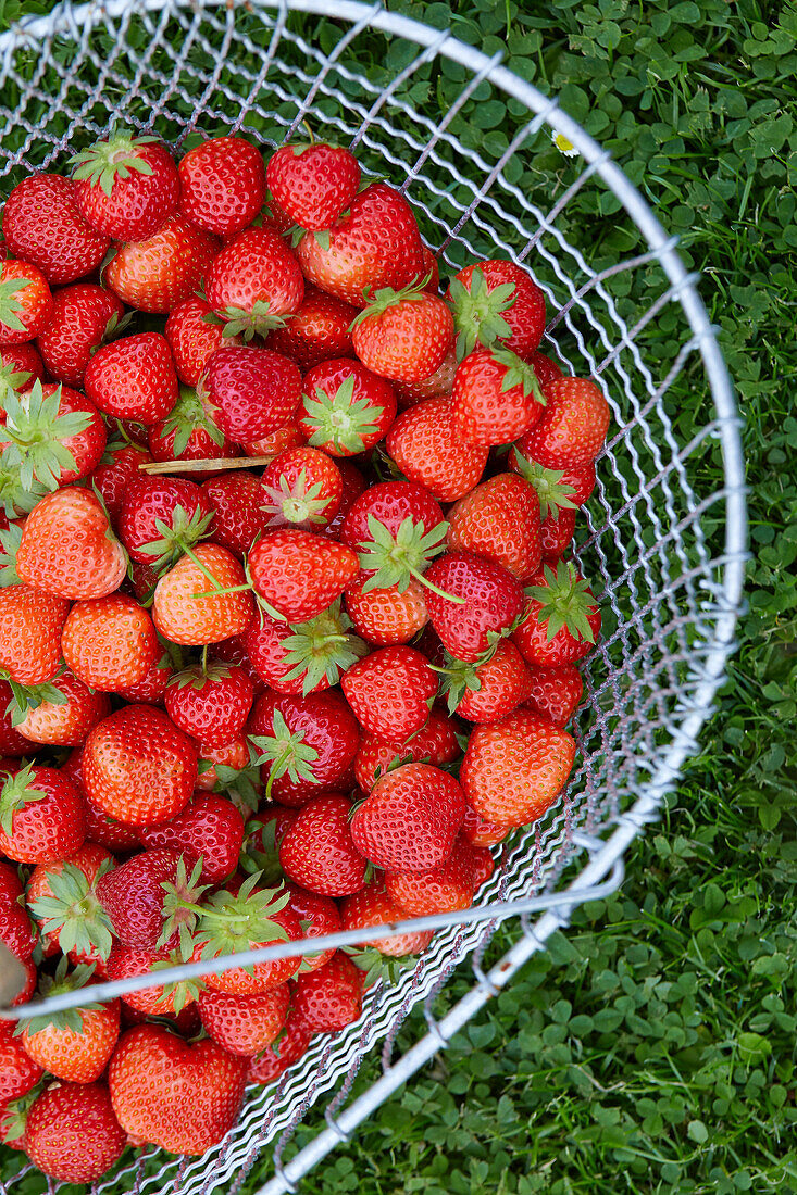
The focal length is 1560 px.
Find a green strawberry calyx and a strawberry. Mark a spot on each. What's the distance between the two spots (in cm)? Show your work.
Green strawberry calyx: at (480, 312), depth ≈ 48.7 cm
Strawberry: at (175, 1089), depth ≈ 49.1 cm
Difference across the image ≈ 26.1 cm
Depth difference = 49.1 − 48.7 = 0.4 cm
Total distance = √(difference across the image² + depth difference²) = √(26.1² + 0.4²) = 26.1 cm
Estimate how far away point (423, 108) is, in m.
0.551
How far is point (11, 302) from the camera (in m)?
0.491
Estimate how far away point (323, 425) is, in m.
0.486
